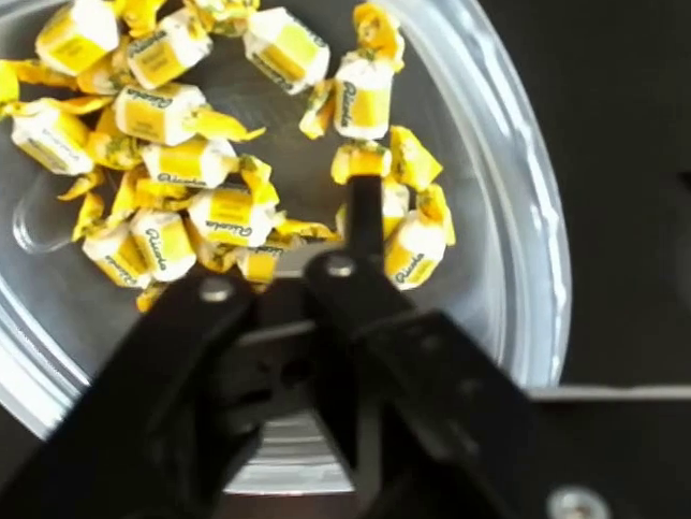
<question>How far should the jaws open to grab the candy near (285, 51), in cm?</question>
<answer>1.6 cm</answer>
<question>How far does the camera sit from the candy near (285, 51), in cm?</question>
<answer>20.8 cm</answer>
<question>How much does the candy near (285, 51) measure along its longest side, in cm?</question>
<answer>2.5 cm</answer>
